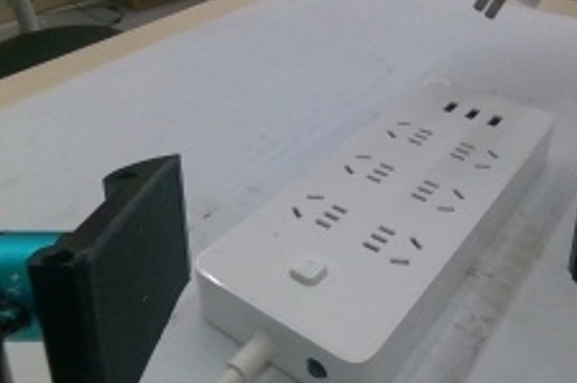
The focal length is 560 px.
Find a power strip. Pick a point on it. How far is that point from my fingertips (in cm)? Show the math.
Where the fingertips would meet: at (379, 220), depth ~ 11.4 cm
Power strip: at (333, 274), depth ~ 22.3 cm
Forward = object depth - fingertip depth = 22.3 - 11.4 = 10.9 cm
Right of the fingertips ~ -0.9 cm
Down from the fingertips ~ 2.9 cm
Total distance = sqrt(forward**2 + right**2 + down**2) = sqrt(10.9**2 + (-0.9)**2 + 2.9**2) = 11.3 cm
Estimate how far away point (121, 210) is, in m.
0.079
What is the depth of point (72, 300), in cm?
6.8
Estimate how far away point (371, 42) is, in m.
0.491
